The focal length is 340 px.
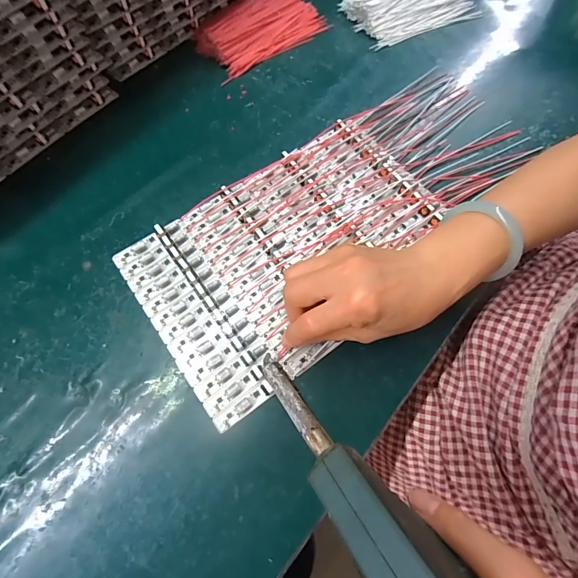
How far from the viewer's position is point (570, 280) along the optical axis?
0.343 metres

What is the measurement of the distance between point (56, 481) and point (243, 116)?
1.279 feet

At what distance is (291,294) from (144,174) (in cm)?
22.5

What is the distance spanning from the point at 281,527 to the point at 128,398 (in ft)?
0.518

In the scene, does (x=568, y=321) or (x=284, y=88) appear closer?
(x=568, y=321)

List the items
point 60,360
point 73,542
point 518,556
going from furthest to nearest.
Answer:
point 60,360 → point 73,542 → point 518,556

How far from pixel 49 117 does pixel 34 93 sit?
25 millimetres

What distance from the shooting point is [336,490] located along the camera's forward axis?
0.169 metres

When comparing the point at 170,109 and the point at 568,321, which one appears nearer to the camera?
the point at 568,321

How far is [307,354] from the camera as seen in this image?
296mm

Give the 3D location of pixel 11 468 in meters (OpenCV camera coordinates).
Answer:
(-0.217, 0.140, 0.265)

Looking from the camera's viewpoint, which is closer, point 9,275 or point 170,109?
point 9,275

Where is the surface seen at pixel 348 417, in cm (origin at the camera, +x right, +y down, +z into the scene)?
(4.9, 10.6, 28.2)

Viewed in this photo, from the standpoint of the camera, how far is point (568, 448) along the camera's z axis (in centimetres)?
22.2

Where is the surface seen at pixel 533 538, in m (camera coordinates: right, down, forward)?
(0.222, 0.226, 0.307)

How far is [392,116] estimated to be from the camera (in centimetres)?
38.9

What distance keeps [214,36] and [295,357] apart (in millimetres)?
383

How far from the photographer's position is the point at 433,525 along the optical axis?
0.627ft

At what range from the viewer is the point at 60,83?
0.340 metres

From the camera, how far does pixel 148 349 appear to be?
11.67 inches

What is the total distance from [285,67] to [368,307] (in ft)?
1.150

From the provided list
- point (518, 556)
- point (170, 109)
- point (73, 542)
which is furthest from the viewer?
point (170, 109)

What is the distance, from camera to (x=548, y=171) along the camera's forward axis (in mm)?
291
